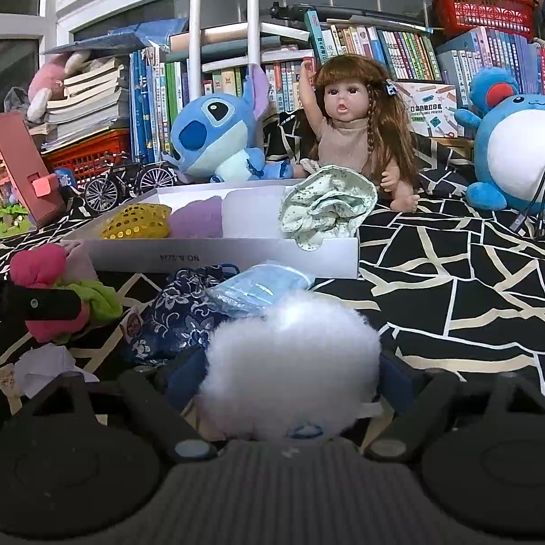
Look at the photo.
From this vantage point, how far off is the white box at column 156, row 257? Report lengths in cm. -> Maybe 27.6 cm.
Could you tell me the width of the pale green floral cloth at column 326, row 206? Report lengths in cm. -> 6.2 cm
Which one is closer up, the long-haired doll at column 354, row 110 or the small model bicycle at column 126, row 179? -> Going with the long-haired doll.
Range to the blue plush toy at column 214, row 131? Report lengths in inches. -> Roughly 17.1 in.
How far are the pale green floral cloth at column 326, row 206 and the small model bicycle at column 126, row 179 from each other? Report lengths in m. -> Estimated: 0.440 m.
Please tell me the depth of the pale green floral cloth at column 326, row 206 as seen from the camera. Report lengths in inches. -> Roughly 10.6 in from the viewpoint.
